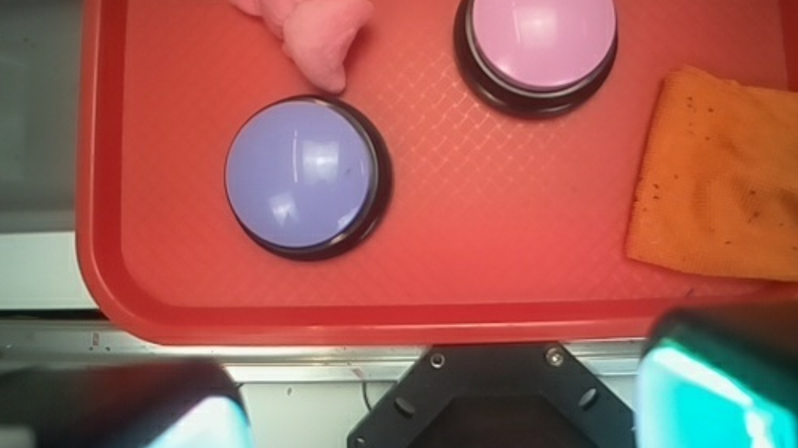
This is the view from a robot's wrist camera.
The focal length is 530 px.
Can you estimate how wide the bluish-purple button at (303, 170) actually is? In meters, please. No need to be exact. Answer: 0.08 meters.
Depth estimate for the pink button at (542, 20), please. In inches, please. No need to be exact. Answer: 10 inches.
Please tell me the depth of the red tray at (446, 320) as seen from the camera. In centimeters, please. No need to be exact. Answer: 28 centimeters.
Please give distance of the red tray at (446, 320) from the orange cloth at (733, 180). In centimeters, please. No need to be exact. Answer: 17 centimeters.
